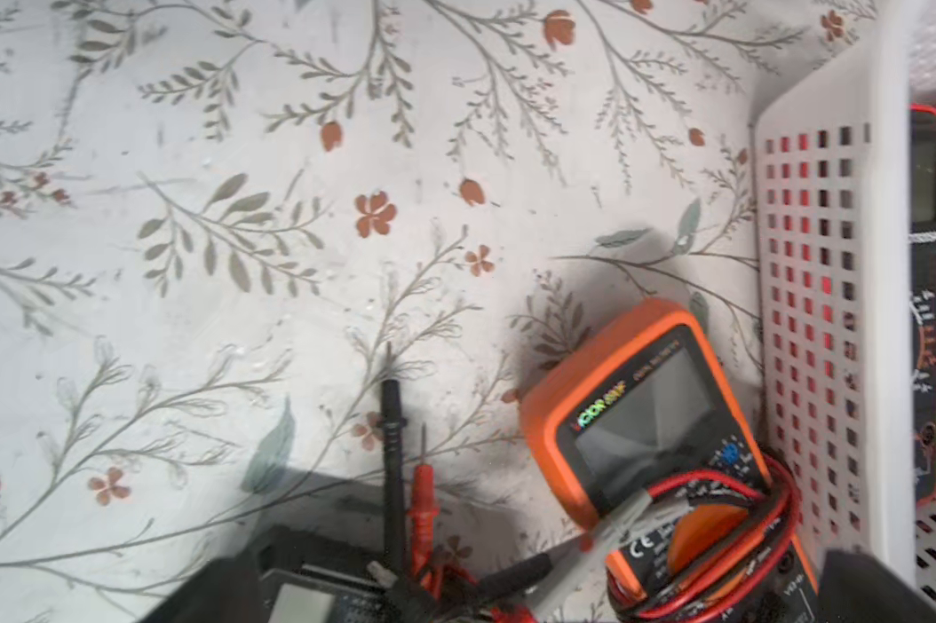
Q1. What's the sideways correction so the jaws line up with the orange multimeter near (630,416) in cm?
A1. Seen from the wrist camera, the orange multimeter near (630,416) is offset from the fingertips by 3.8 centimetres to the right.

Q2. How far away along the pointing direction is the orange multimeter near (630,416) from the gripper fingertips in cm?
A2. Moving straight along its axis, the tool tip reaches the level of the orange multimeter near (630,416) after 11.4 centimetres.

